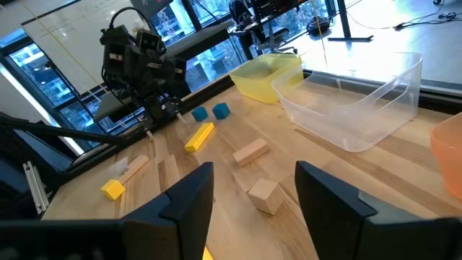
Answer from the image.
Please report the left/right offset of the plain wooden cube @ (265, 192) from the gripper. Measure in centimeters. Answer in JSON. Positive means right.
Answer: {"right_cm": 2.7}
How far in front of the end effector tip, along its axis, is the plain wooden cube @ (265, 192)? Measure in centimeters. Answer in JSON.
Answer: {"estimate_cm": 15.1}
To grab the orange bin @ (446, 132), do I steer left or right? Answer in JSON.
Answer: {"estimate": "right"}
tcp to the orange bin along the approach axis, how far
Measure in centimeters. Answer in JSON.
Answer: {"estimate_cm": 10.1}
